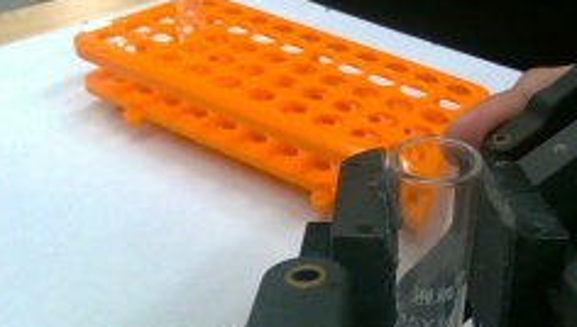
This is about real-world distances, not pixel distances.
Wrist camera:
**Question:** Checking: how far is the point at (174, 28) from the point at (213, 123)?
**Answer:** 8.7 cm.

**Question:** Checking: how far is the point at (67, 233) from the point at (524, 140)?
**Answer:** 22.8 cm.

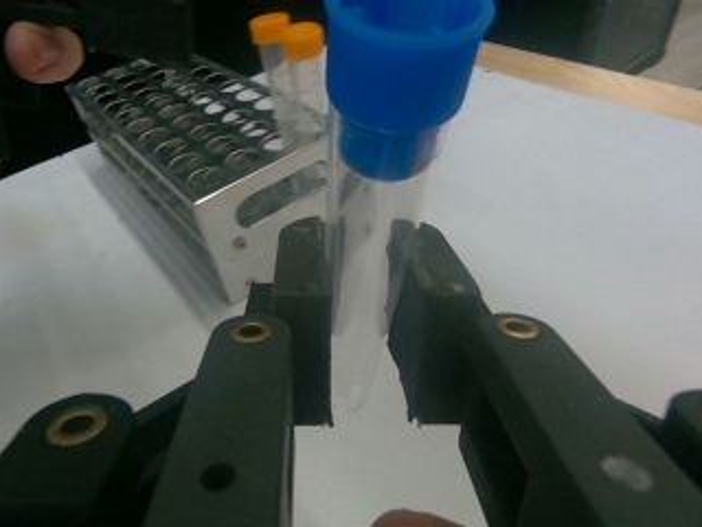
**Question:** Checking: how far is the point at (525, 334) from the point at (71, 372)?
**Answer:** 25.9 cm.

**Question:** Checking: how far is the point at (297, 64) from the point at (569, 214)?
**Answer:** 19.1 cm.

